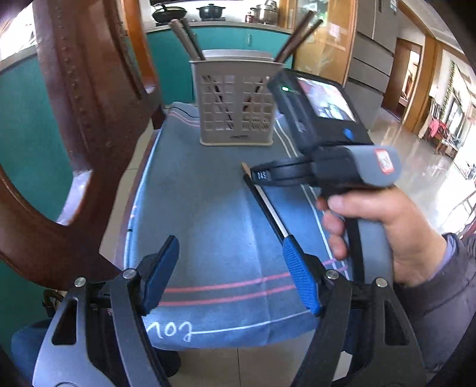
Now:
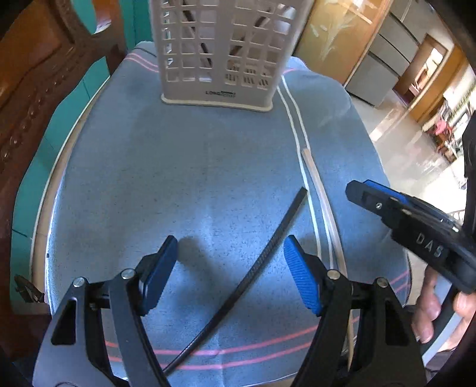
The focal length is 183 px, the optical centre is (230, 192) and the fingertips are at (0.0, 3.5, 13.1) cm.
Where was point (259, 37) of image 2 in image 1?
[258, 98]
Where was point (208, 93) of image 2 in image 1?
[232, 137]
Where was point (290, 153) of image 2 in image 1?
[289, 173]
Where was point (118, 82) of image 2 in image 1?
[167, 133]
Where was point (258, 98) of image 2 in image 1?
[263, 137]
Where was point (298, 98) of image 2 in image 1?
[289, 134]
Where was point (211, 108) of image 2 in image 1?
[234, 147]
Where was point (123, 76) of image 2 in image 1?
[169, 128]
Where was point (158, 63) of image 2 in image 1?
[200, 119]
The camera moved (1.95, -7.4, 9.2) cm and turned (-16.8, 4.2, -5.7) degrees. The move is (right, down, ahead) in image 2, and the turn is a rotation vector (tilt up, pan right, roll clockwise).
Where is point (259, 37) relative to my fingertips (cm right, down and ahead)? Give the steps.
Match in image 1: (258, 98)
Lens distortion: too large to triangulate
Depth ≈ 11.7 cm
Right of the camera ≈ 2.6 cm
Down from the camera ≈ -13.7 cm
Offset = (right, down, depth) − fingertips = (2.6, -13.7, 11.7) − (0.0, 3.5, 13.1) = (2.6, -17.2, -1.4) cm
Between the fingers? no
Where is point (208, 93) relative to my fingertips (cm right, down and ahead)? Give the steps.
Match in image 1: (232, 137)
Lens distortion: too large to triangulate
Depth ≈ 18.2 cm
Right of the camera ≈ -2.5 cm
Down from the camera ≈ -10.9 cm
Offset = (right, down, depth) − fingertips = (-2.5, -10.9, 18.2) − (0.0, 3.5, 13.1) = (-2.5, -14.4, 5.1) cm
Between the fingers? no
